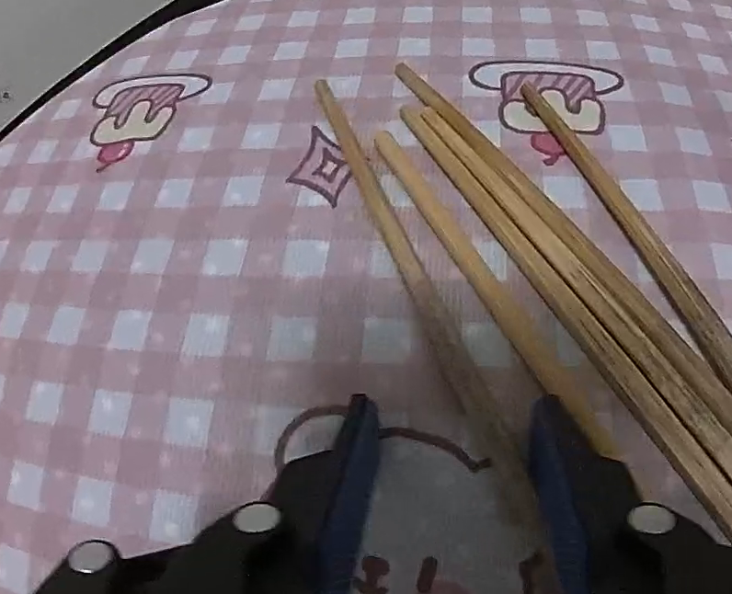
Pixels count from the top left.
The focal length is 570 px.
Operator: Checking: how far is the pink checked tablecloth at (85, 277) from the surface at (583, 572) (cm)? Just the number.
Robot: 15.5
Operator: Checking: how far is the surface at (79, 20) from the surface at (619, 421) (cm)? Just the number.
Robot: 153.3
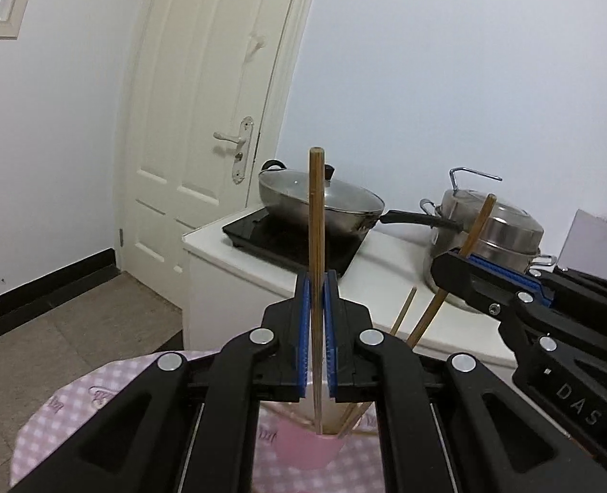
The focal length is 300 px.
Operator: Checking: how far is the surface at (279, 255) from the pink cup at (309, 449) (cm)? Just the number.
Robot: 38.8
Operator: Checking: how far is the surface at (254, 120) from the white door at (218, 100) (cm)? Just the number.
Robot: 19.2
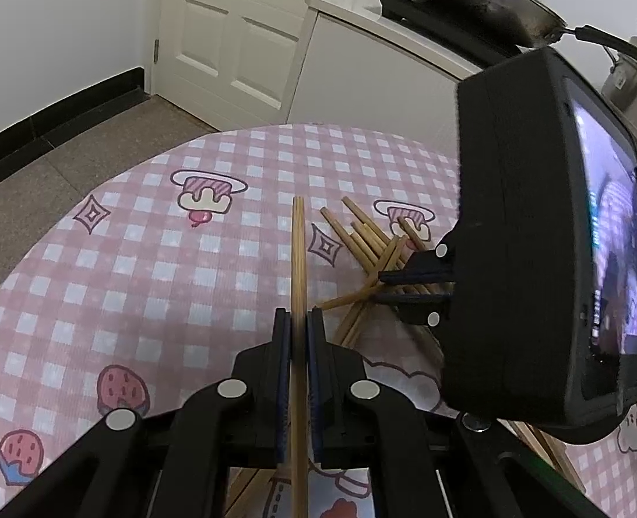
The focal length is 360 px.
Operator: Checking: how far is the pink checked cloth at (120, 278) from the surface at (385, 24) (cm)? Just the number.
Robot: 47.1
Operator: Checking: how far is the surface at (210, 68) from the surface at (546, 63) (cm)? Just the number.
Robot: 142.1
